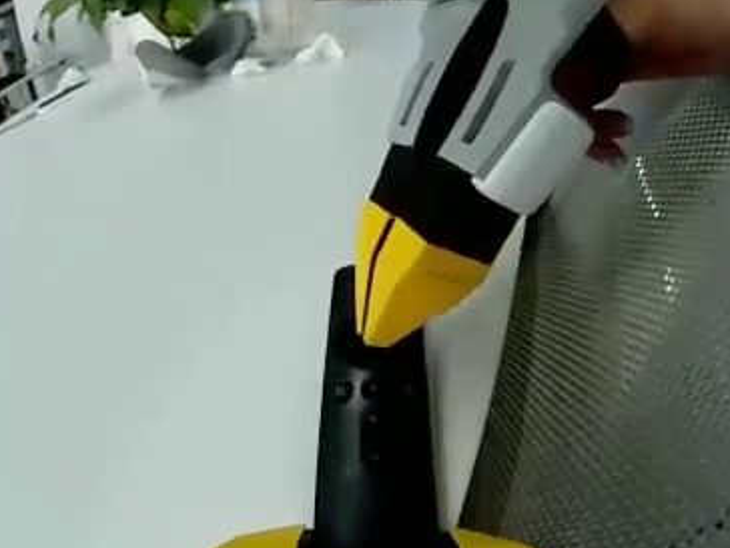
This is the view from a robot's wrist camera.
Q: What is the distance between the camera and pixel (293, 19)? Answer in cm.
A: 51.5 centimetres from the camera.
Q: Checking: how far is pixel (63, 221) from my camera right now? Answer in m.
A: That's 0.280 metres.
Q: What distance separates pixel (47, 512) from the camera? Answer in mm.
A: Approximately 118 millimetres.
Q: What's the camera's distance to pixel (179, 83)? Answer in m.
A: The depth is 0.502 metres.
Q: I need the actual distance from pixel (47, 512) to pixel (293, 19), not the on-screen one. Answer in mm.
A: Close to 605 millimetres.
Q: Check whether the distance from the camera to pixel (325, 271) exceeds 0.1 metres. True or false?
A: True.
